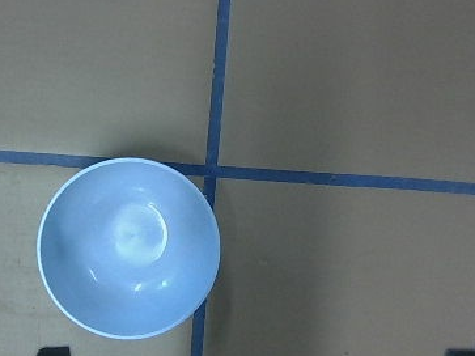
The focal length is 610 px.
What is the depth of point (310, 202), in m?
0.503
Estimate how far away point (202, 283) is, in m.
0.461
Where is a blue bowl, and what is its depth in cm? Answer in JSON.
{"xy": [128, 246], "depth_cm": 50.3}
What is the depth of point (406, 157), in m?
0.500
